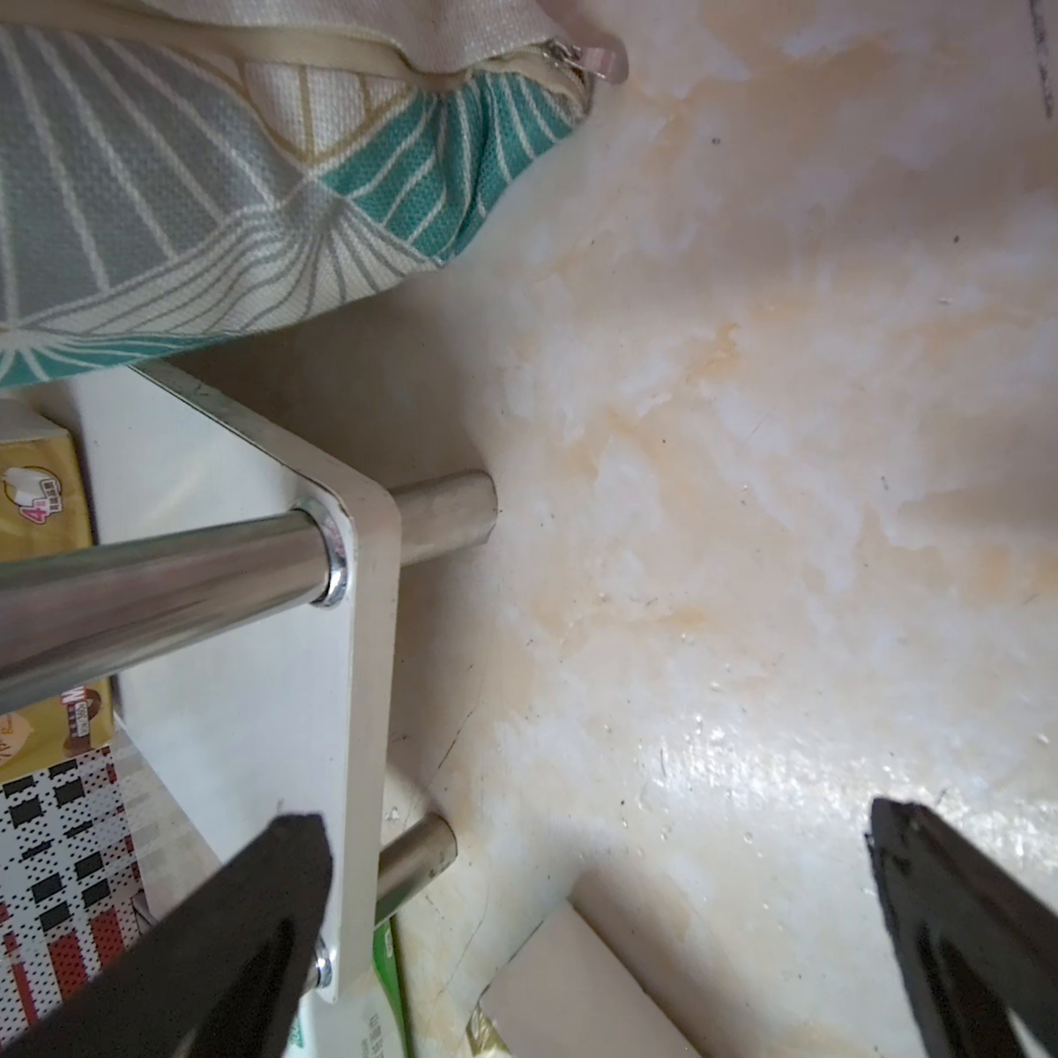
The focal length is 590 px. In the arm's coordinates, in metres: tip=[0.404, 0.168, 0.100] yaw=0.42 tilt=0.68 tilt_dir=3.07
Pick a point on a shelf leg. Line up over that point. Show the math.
Shelf leg: pixel (18, 613)
Spot straight below the gripper: (784, 668)
Gap right in the image ~ -0.116 m
Gap up in the image ~ 0.028 m
Image right, in the arm's axes = (cos(yaw), sin(yaw)) = (cos(0.42), sin(0.42)) = (0.913, 0.408)
Image up, in the arm's axes = (-sin(yaw), cos(yaw)) = (-0.408, 0.913)
Move = gap right * image right + gap up * image up = -0.116 * (0.913, 0.408) + 0.028 * (-0.408, 0.913) = (-0.117, -0.022) m
New position = tip + move = (0.404, 0.168) + (-0.117, -0.022) = (0.287, 0.146) m
Distance to move = sqrt((-0.117)**2 + (-0.022)**2) = 0.119 m
Lined up before moving (within 0.02 m)? 0.119 >= 0.02, so no
